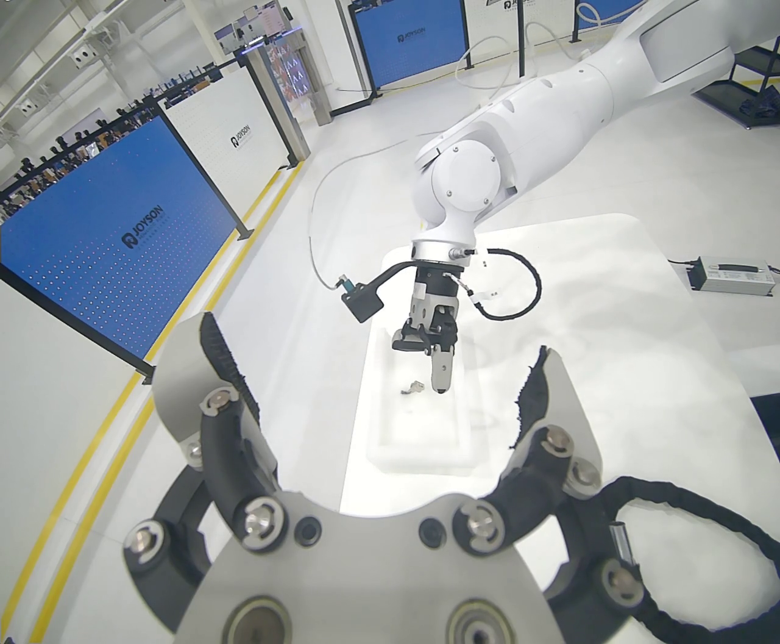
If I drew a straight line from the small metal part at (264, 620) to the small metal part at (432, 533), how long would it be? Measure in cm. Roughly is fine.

~4cm

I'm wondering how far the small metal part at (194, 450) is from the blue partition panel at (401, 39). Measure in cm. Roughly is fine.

About 557cm apart.

